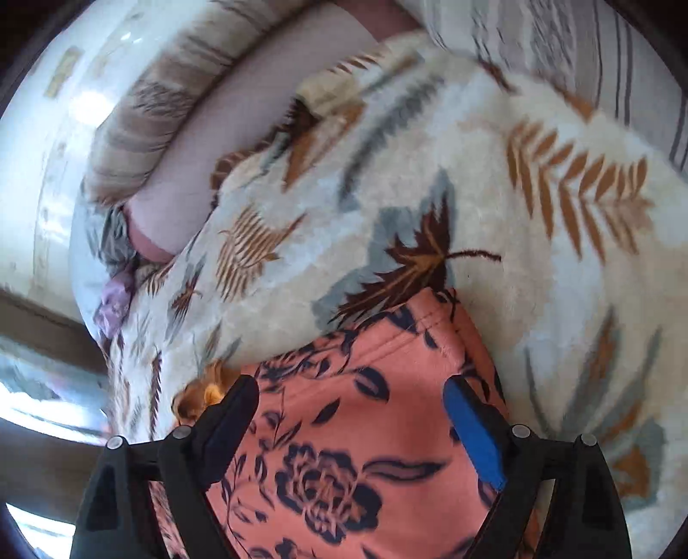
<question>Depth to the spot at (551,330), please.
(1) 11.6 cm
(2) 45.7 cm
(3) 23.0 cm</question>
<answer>1</answer>
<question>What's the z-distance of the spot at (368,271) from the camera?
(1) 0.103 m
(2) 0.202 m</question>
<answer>2</answer>
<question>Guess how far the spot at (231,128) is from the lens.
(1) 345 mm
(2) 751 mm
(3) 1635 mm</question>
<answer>1</answer>
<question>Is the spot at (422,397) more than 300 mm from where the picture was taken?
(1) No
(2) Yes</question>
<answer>1</answer>
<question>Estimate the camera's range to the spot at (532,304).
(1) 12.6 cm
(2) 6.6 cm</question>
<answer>1</answer>
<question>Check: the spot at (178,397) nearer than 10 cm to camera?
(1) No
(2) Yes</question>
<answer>1</answer>
